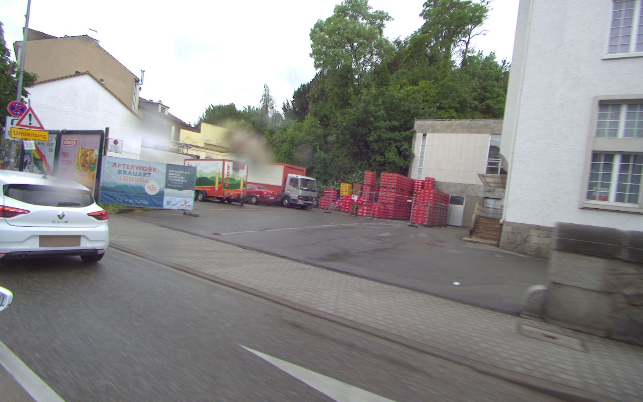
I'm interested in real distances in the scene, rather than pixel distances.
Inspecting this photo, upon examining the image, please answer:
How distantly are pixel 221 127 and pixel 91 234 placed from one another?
55301 millimetres

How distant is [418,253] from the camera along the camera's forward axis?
10906mm

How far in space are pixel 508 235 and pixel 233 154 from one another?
42676 mm

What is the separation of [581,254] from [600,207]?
9.27 m

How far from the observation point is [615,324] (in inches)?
196

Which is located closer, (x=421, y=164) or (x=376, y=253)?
(x=376, y=253)

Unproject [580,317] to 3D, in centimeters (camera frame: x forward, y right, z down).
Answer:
(518, 404, 161)

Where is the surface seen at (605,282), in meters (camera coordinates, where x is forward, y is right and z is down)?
(5.05, 4.32, 1.07)

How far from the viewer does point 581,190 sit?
1256cm

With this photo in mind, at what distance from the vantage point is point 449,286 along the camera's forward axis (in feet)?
23.4

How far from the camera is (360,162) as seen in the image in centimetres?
3906

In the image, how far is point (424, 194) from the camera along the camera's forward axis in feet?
99.1

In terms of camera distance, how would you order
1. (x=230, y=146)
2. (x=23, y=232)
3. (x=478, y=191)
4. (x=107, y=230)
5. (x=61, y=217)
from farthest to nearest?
(x=230, y=146), (x=478, y=191), (x=107, y=230), (x=61, y=217), (x=23, y=232)

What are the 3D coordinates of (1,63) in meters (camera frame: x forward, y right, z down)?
(13.74, -13.38, -5.87)

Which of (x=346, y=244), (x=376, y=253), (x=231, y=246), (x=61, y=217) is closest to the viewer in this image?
(x=61, y=217)

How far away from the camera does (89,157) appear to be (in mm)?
13179

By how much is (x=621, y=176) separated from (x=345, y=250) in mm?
11209

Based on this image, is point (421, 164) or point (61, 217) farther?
point (421, 164)

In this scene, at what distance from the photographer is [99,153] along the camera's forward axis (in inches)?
502

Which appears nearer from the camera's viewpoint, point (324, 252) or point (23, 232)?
point (23, 232)

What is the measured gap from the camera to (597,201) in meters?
12.4

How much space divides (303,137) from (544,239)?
31.4 m

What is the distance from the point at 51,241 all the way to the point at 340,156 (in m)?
34.6
